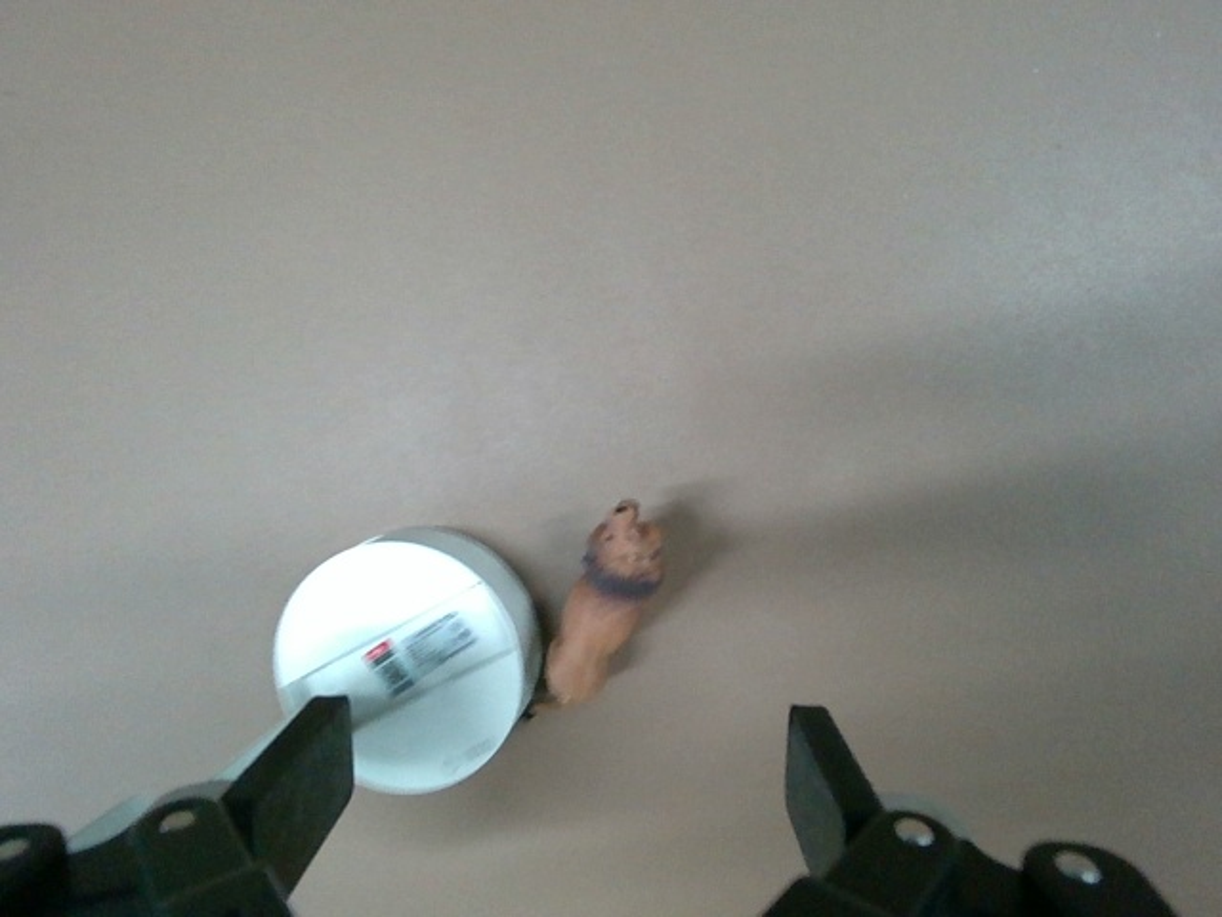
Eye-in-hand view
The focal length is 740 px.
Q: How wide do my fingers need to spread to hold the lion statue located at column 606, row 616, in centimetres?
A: 3.1
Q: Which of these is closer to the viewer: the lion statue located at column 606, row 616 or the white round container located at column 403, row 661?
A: lion statue
